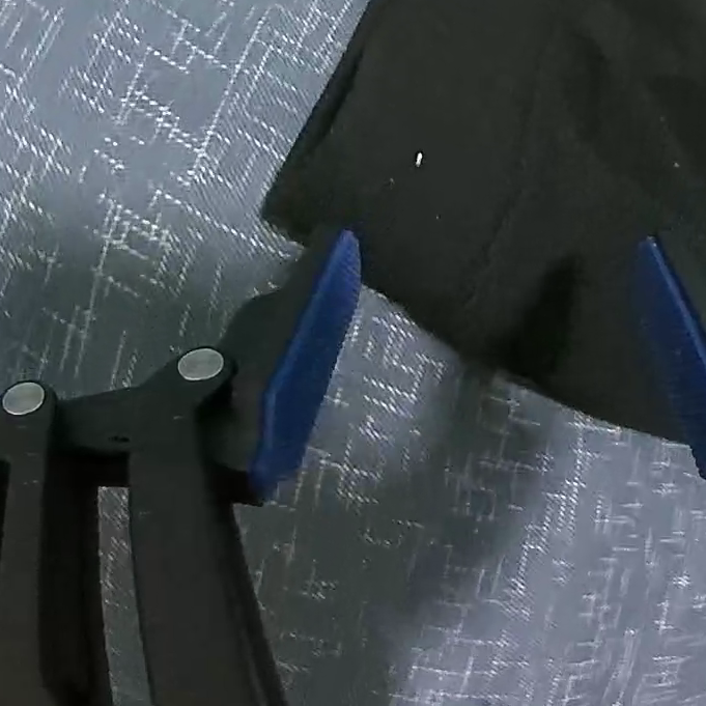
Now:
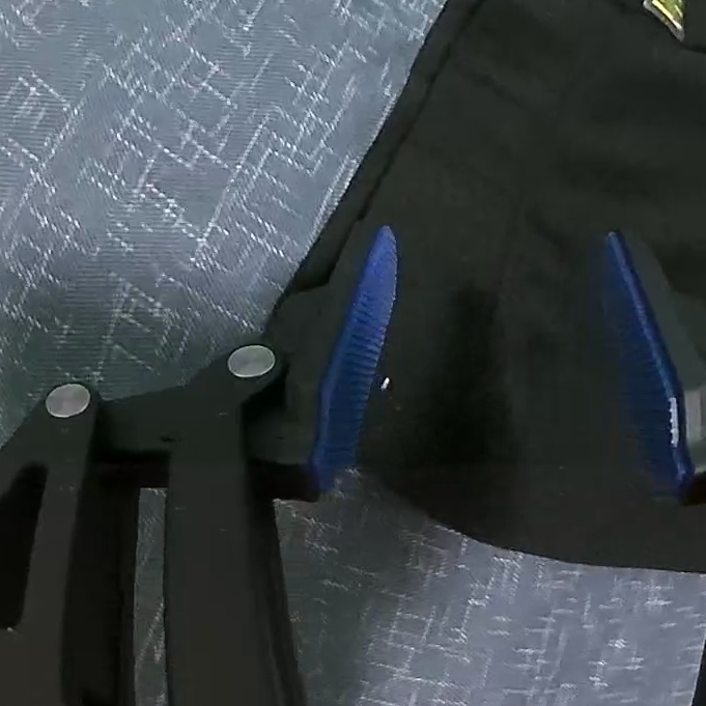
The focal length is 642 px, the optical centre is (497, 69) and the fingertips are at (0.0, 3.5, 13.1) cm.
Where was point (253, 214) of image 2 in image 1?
[256, 118]
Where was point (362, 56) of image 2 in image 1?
out of view
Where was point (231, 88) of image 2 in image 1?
out of view
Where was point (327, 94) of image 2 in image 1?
out of view
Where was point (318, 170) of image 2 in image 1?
[327, 67]
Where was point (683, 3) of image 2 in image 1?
out of view
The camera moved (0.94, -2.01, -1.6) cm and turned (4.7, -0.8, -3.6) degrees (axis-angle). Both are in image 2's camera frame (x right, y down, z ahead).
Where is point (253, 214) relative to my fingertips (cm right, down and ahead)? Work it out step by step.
Match in image 1: (256, 118)
Lens distortion: too large to triangulate
Estimated depth ≈ 17.1 cm
Right of the camera ≈ -7.0 cm
Down from the camera ≈ 4.1 cm
From the fingertips = (right, down, depth) − fingertips = (-7.0, 4.1, 17.1) − (0.0, 3.5, 13.1) = (-7.0, 0.6, 4.0) cm
Between the fingers? no
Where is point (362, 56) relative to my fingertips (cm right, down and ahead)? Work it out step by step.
Match in image 1: out of view, so can't triangulate
Estimated depth ≈ 21.1 cm
Right of the camera = (x − centre x) × depth ÷ focal length = (362 − 497) × 21.1 ÷ 642 = -4.4 cm
Down from the camera = (y − centre y) × depth ÷ focal length = (56 − 69) × 21.1 ÷ 642 = -0.4 cm
From the fingertips = (right, down, depth) − fingertips = (-4.4, -0.4, 21.1) − (0.0, 3.5, 13.1) = (-4.4, -3.9, 8.0) cm
Between the fingers? no
